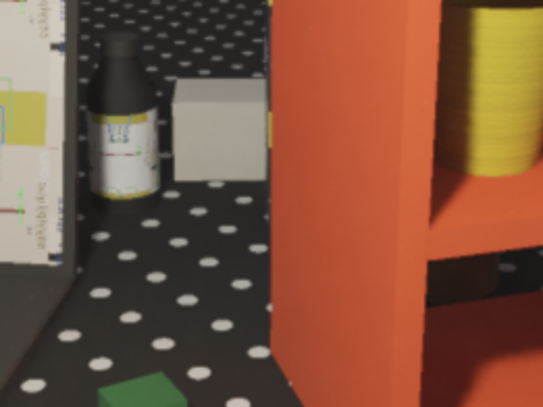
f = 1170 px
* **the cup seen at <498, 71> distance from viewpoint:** 22.0 inches
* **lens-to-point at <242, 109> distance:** 39.8 inches
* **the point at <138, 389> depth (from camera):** 26.3 inches
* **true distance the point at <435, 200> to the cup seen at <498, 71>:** 2.7 inches
